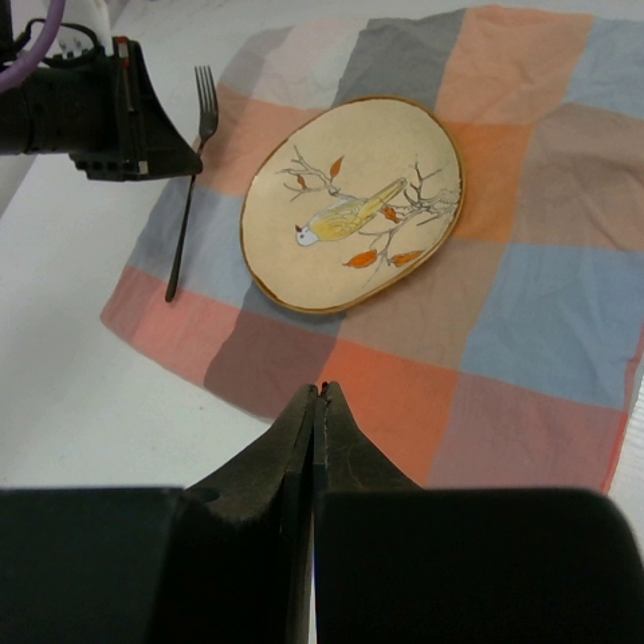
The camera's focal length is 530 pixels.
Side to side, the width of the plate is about 0.19 m.
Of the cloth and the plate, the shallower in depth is the cloth.
